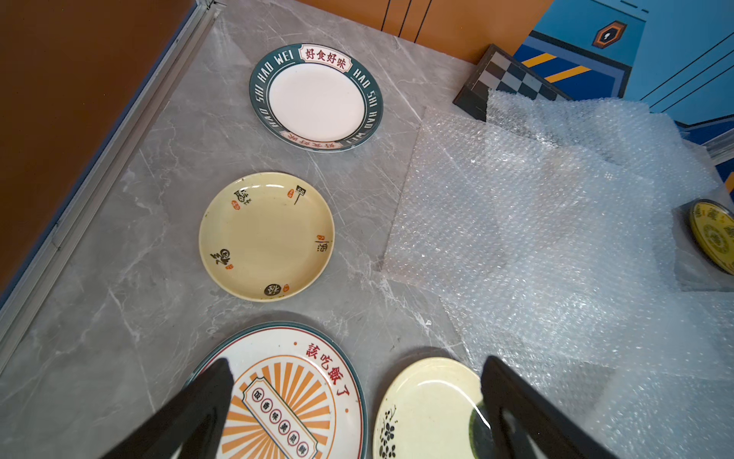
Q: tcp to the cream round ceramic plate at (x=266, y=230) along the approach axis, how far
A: 21.5 cm.
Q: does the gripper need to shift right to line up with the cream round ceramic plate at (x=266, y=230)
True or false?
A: False.
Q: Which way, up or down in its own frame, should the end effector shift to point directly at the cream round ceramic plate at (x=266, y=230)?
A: Down.
